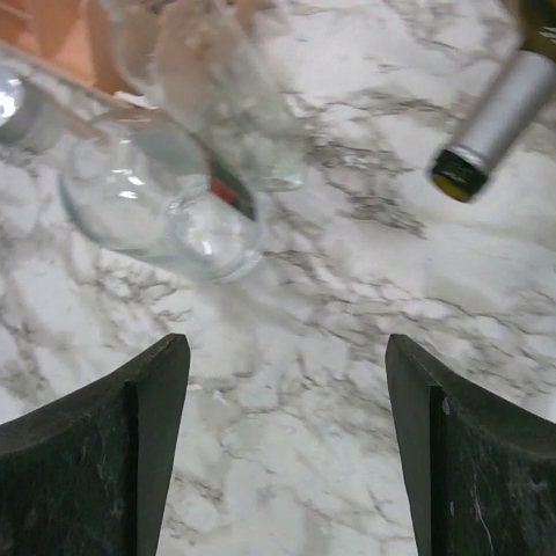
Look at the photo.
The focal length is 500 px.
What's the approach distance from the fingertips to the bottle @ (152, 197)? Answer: 14.6 cm
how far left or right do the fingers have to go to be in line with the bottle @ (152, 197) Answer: left by 8.6 cm
